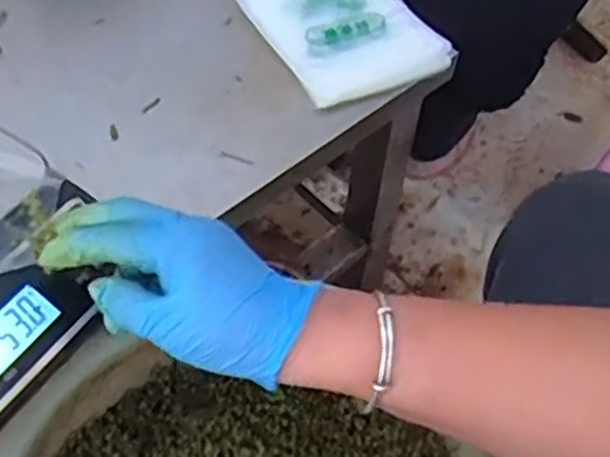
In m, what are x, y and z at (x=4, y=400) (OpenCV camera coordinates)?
(-0.164, 0.093, 0.424)

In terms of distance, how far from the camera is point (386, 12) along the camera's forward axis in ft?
2.02

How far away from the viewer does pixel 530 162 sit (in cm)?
113.0

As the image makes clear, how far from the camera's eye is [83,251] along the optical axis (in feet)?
1.28

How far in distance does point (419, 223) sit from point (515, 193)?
143 mm

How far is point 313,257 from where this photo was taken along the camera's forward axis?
780mm

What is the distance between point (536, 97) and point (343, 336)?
94.3 cm

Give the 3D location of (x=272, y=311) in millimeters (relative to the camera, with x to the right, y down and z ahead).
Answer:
(-16, 40, 385)

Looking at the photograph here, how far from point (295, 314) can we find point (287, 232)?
27.39 inches

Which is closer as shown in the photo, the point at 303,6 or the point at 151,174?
the point at 151,174

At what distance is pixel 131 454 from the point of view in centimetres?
56.8

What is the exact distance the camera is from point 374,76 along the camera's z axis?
1.882 ft

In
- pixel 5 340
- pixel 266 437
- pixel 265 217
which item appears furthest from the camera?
pixel 265 217

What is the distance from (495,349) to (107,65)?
378 mm

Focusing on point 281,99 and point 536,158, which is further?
point 536,158

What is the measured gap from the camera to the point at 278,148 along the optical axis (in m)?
0.55

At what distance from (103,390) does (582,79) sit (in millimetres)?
977

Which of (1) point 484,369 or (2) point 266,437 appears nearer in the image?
(1) point 484,369

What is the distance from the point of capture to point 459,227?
1.05 metres

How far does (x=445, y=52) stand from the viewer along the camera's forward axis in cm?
59.0

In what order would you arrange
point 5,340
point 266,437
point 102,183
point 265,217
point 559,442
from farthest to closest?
1. point 265,217
2. point 266,437
3. point 102,183
4. point 5,340
5. point 559,442

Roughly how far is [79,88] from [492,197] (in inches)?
25.60

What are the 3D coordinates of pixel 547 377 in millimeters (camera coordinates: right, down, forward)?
(108, 66, 354)
